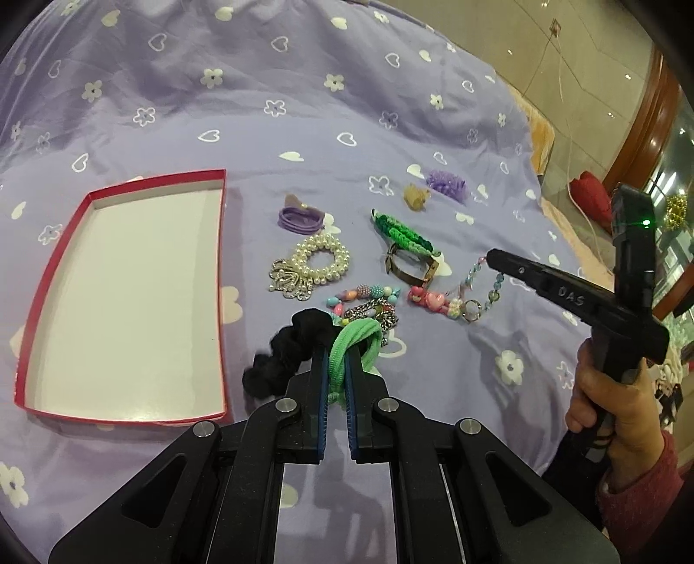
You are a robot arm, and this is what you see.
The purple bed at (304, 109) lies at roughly 43.4 cm from the camera.
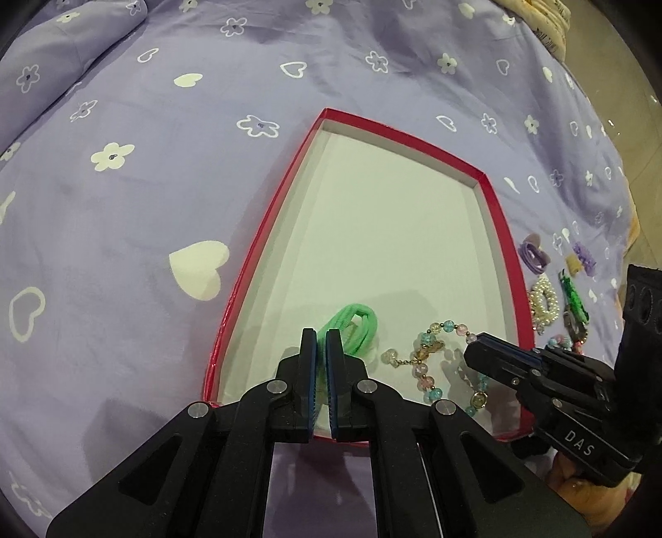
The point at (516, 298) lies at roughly 17.3 cm from the camera.
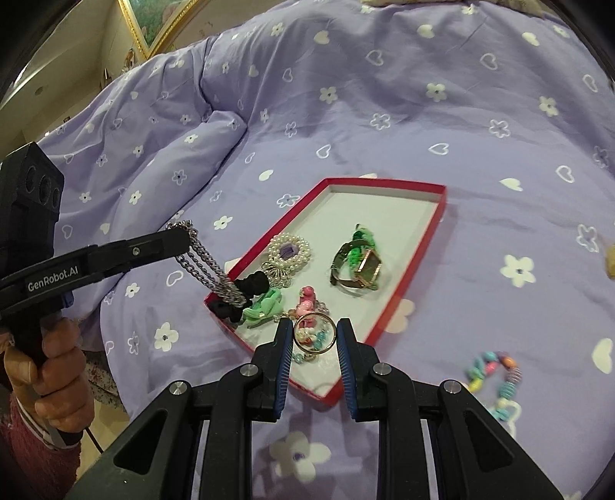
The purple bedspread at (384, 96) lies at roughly 38.0 cm from the camera.
